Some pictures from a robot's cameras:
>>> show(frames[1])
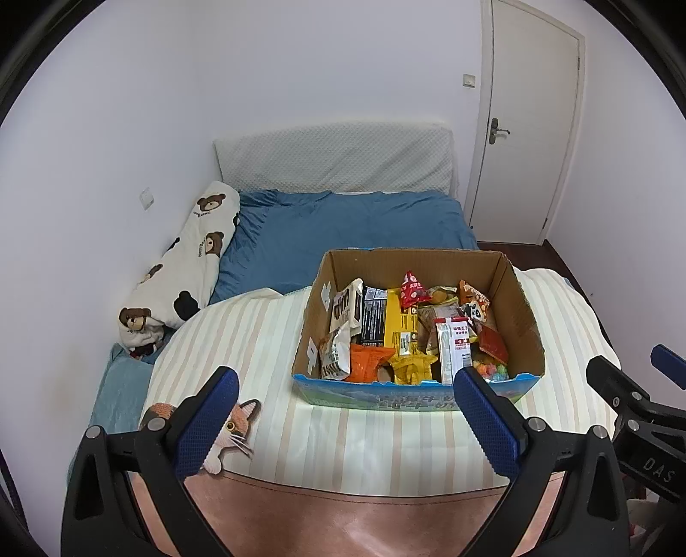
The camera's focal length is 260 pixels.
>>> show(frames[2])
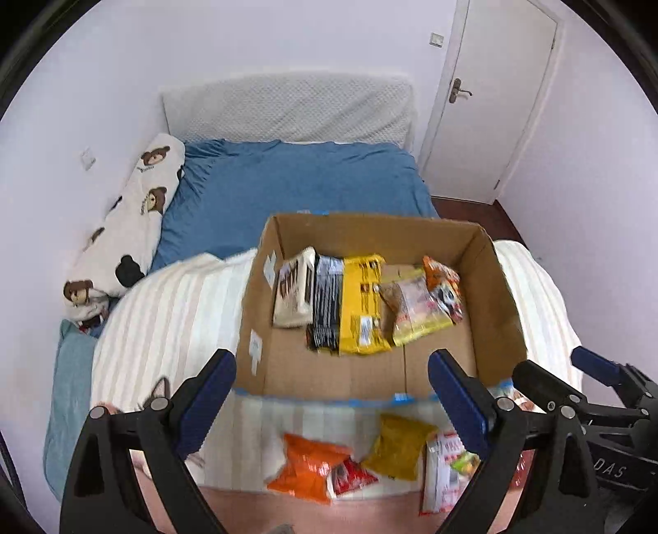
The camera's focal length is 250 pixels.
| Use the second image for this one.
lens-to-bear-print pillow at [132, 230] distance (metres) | 0.83 |
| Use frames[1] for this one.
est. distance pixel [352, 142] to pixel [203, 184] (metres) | 0.95 |
